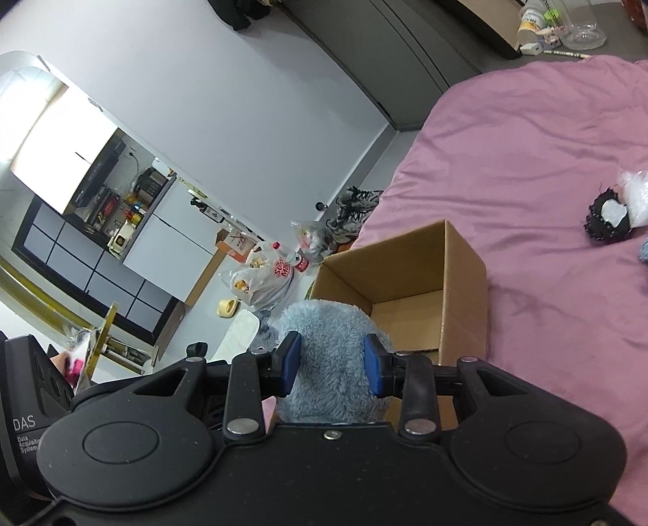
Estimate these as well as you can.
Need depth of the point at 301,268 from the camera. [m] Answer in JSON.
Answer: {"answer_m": 1.33}
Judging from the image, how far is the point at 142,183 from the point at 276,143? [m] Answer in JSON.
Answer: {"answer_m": 1.58}
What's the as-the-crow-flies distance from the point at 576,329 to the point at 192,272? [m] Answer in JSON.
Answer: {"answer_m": 2.47}
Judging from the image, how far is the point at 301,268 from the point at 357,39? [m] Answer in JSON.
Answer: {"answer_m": 1.08}
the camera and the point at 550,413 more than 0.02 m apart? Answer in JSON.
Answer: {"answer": true}
